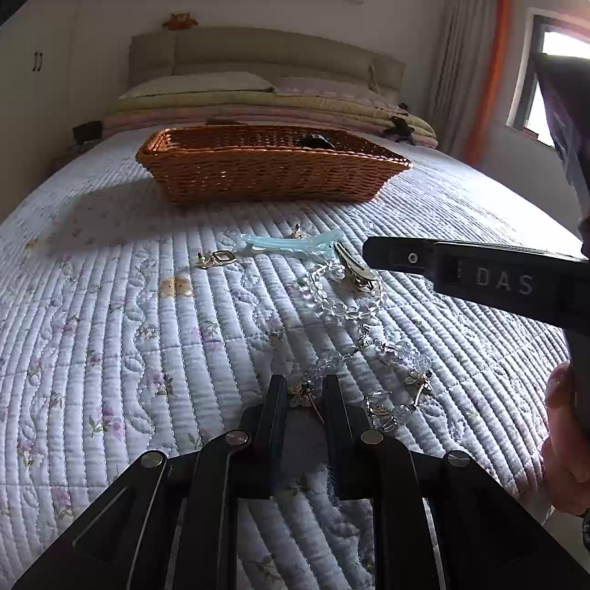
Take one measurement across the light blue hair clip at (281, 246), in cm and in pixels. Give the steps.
Real size ≈ 6.1 cm
Edges: (252, 248), (333, 244)
Apparent size = √((333 − 252)² + (248 − 244)²) = 81 px
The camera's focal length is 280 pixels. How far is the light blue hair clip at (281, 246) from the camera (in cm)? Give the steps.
Distance from the camera = focal length × real size ÷ apparent size = 280 × 6.1 ÷ 81 = 21.1 cm
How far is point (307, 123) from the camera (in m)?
1.074
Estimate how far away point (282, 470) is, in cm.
9.7
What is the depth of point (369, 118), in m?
1.163
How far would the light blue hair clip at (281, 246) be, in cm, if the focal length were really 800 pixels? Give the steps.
Distance from the camera = focal length × real size ÷ apparent size = 800 × 6.1 ÷ 81 = 60.2 cm
